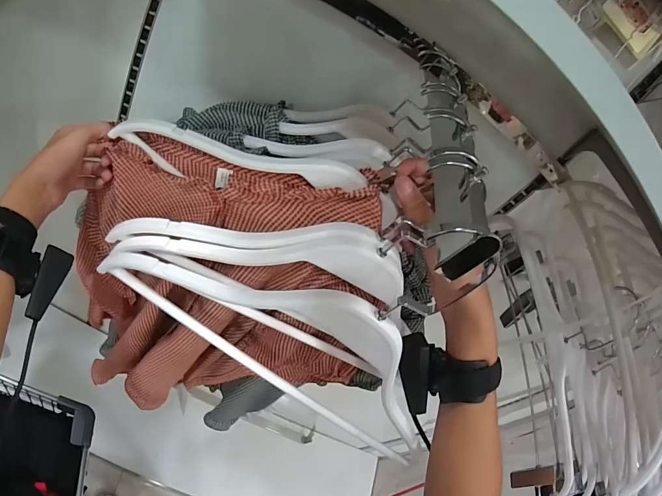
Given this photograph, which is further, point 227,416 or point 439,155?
point 227,416

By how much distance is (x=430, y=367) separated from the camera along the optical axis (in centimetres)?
33.1

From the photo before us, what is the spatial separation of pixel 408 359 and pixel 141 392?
468 millimetres

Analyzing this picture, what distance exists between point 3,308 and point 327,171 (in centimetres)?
29.1

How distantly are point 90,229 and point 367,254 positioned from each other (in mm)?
325

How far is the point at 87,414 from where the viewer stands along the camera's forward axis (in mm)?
463

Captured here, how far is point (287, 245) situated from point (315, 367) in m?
0.232

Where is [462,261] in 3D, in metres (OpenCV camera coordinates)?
(0.069, 0.005, 0.200)

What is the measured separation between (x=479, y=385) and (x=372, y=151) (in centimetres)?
23.5

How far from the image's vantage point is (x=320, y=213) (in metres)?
0.354

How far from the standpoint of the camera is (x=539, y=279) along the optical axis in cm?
43.6

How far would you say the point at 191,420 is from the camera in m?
1.072

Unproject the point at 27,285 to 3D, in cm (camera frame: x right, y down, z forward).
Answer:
(-25.2, 2.5, 26.2)

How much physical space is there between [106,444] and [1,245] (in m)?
0.993

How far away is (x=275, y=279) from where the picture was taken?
0.419m

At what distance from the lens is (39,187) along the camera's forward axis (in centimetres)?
27.5

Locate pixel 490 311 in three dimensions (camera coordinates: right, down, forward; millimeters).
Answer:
(134, 47, 310)

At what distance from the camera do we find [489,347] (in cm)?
30.5

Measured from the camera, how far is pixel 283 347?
47.0 centimetres
